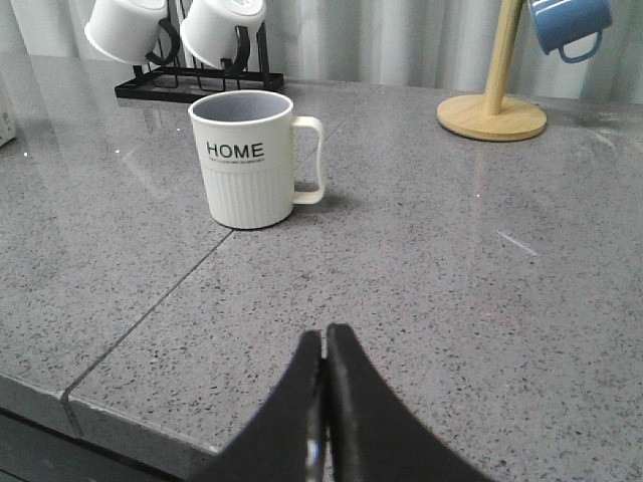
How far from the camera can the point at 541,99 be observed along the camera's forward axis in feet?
2.274

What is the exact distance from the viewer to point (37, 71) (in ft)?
2.995

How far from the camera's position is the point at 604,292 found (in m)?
0.342

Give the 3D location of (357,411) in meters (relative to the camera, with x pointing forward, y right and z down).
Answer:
(0.079, 0.006, 0.029)

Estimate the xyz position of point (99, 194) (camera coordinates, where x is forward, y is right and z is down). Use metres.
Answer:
(0.494, -0.217, -0.035)

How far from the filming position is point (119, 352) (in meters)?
0.308

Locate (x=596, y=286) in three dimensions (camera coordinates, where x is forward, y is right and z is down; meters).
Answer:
(0.348, 0.194, 0.040)

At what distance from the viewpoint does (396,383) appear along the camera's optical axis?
0.923 feet

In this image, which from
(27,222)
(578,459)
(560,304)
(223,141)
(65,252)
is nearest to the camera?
(578,459)

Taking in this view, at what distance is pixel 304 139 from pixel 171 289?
29.7 centimetres

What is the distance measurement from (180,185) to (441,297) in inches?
11.54

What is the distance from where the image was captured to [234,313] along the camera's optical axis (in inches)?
13.17

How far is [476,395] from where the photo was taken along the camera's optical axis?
0.896ft

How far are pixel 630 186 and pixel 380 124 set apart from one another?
0.286 metres

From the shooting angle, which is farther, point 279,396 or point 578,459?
point 578,459

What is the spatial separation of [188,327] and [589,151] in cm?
46.3

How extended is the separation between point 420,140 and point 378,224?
0.655 feet

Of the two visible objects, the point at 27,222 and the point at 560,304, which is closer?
the point at 560,304

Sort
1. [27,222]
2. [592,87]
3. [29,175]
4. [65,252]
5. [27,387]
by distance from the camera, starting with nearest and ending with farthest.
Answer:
[27,387] → [65,252] → [27,222] → [29,175] → [592,87]

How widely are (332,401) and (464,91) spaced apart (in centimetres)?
72.6

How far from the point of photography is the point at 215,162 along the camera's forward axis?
0.388 metres

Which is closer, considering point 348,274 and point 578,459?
point 578,459

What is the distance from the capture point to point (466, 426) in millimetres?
257
